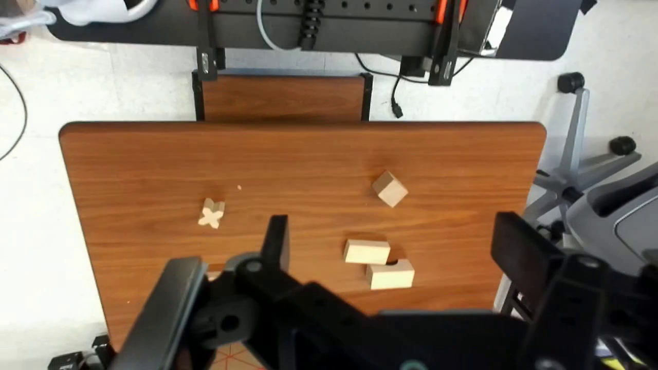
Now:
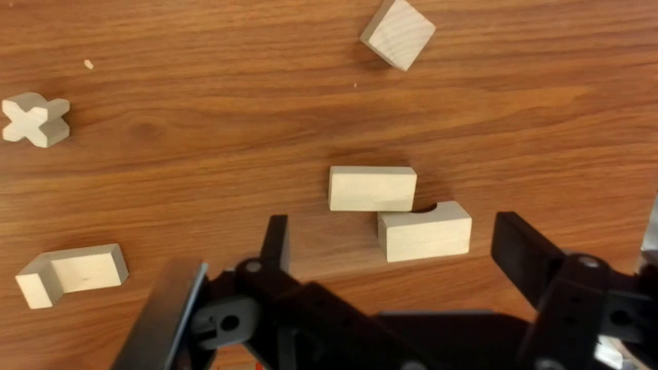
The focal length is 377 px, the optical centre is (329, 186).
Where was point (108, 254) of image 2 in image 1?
hidden
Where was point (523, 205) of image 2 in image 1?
[439, 263]
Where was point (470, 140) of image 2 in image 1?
[417, 231]
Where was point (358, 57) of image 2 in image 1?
[369, 192]
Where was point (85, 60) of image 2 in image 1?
[238, 186]
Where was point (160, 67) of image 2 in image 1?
[273, 190]
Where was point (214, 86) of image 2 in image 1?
[297, 200]
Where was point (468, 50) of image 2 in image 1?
[420, 192]
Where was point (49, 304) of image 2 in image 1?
hidden
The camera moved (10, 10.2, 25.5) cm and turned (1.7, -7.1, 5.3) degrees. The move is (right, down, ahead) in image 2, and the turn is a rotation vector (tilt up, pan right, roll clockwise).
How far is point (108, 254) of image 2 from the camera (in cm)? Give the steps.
In image 1: hidden, so can't triangulate
Depth by eye ≈ 27.6 cm
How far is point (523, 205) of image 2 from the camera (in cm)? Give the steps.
In image 1: (439, 263)
Lens distortion: small
Without the rotation = (439, 263) rotated by (-1.7, 7.1, -5.3) degrees = (500, 265)
Shift in y = 265 − 205 = 60 px
Pixels from centre = 265 − 186 = 79 px
Depth = (focal length × move down − pixels from centre × move ahead) / shift = (377 × 10.2 − 79 × 25.5) / 60 = (3845.4 − 2014.5) / 60 = 1830.9 / 60 = 30.5 cm
